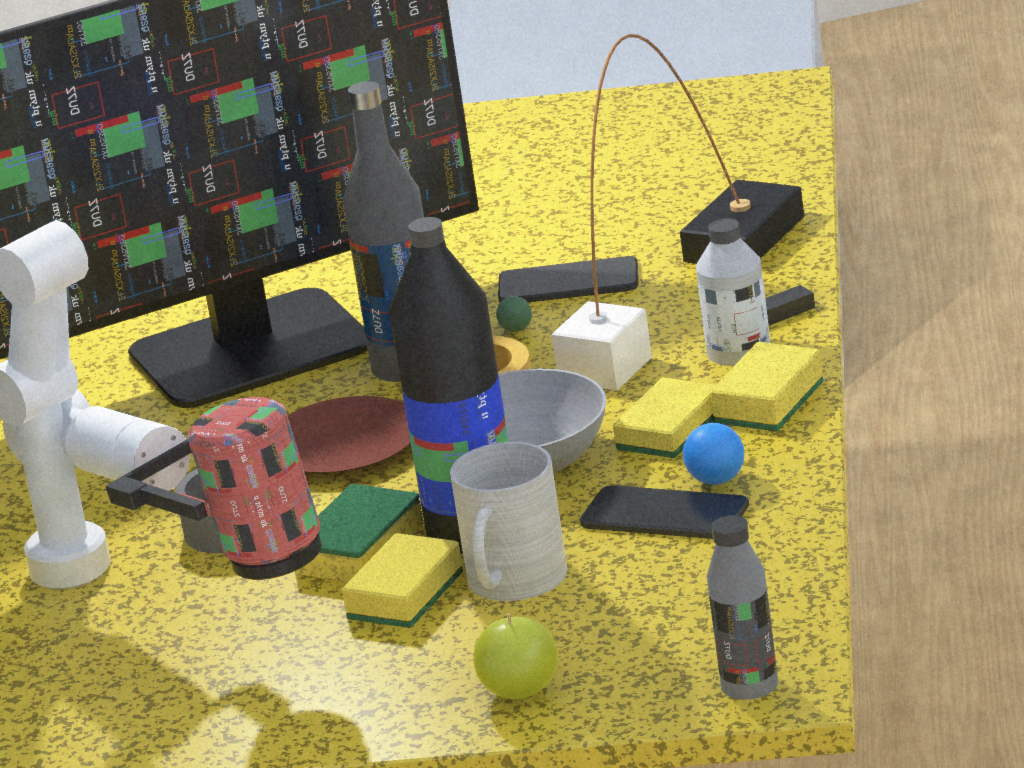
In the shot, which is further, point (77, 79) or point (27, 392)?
point (77, 79)

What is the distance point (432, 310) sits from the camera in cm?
357.7

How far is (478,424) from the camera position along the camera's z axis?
3.628 meters

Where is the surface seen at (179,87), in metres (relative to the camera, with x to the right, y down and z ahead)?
(-0.326, -0.290, 3.971)

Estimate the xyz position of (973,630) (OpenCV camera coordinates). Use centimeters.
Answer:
(54.2, 28.9, 475.8)

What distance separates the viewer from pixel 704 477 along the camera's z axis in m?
3.711

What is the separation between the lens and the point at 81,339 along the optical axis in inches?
165.19

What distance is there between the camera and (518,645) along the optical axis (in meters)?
3.409

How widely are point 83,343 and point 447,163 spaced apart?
0.423 metres

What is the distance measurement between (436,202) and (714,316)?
0.366 metres

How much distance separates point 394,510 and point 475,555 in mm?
184

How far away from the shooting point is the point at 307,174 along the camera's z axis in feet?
13.336

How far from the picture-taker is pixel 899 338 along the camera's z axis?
5453mm

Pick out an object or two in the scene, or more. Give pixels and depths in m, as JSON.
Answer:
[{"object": "bottle", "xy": [731, 295], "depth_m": 3.908}]

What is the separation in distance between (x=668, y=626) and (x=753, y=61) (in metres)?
1.996

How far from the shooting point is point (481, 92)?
543.2cm

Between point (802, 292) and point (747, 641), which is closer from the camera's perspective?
point (747, 641)

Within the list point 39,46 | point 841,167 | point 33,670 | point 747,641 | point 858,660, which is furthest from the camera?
point 841,167
